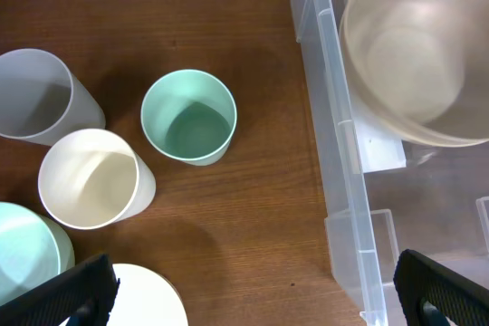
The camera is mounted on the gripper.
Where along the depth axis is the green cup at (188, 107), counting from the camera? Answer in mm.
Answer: 299 millimetres
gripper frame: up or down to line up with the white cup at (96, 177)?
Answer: down
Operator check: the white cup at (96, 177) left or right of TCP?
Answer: left
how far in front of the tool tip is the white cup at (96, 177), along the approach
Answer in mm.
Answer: 183 millimetres
